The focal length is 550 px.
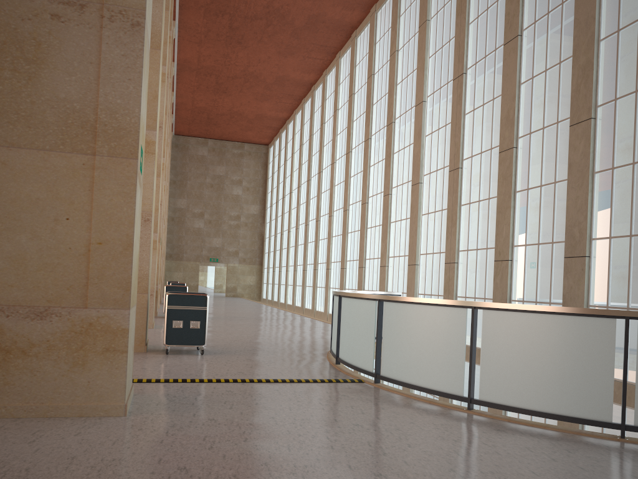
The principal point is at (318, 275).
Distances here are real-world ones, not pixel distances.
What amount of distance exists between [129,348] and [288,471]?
332cm

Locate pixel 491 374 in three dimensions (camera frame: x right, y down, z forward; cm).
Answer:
(270, 155, 864)

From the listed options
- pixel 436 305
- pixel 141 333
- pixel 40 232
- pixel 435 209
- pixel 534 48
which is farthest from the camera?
pixel 435 209

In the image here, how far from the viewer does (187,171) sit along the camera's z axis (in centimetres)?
6029

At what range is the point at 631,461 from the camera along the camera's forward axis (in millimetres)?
6545

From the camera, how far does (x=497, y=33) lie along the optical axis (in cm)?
1856

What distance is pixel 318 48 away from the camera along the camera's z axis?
3622 centimetres

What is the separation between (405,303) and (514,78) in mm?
10741

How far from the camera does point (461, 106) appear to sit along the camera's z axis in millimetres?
20327

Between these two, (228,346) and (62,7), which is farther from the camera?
(228,346)

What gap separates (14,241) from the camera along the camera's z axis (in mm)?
7219

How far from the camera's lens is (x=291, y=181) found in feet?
162

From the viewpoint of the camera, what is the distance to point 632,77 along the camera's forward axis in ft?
42.4

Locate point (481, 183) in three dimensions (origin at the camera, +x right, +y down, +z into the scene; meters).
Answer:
(5.61, -3.18, 19.06)

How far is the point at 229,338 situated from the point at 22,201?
37.4 ft

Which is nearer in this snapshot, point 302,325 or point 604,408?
point 604,408

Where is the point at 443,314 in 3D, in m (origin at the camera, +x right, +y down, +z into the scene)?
(2.12, 0.66, 9.38)

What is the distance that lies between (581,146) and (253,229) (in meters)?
50.0

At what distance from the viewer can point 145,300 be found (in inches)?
548

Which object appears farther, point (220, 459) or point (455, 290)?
point (455, 290)

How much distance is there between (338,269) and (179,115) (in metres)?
27.4

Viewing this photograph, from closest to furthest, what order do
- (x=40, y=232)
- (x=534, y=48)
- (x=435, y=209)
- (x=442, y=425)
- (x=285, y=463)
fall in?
(x=285, y=463) → (x=40, y=232) → (x=442, y=425) → (x=534, y=48) → (x=435, y=209)

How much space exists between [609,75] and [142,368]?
13.0 meters
